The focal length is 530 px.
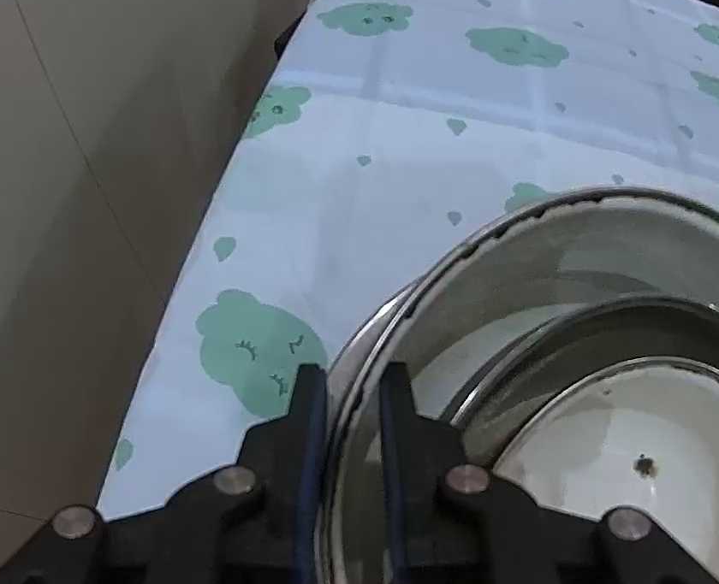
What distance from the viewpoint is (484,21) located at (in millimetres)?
336

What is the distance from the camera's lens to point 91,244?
562 millimetres

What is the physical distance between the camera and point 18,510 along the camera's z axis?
1.474 feet

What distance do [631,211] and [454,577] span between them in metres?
0.107

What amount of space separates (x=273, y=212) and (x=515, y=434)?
16.8cm

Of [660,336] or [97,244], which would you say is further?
[97,244]

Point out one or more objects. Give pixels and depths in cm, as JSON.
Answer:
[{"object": "table", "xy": [542, 108], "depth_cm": 29.5}, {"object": "big bowl", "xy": [627, 244], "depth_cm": 13.7}, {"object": "smaller bowl", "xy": [644, 467], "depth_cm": 13.2}]

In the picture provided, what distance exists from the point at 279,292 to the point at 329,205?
0.174 feet

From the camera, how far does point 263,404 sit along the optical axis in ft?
0.679

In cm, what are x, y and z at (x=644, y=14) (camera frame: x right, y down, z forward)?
(25.8, -24.2, 37.0)

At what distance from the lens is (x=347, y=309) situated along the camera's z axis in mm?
227

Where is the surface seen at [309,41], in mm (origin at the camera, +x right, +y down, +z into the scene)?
(-33, -165, 317)

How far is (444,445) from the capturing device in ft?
0.299

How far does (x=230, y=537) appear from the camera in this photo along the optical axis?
72mm

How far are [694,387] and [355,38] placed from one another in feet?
0.954

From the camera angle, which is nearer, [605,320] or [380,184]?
[605,320]

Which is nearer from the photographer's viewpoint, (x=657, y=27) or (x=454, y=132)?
(x=454, y=132)

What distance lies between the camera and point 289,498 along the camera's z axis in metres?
0.078
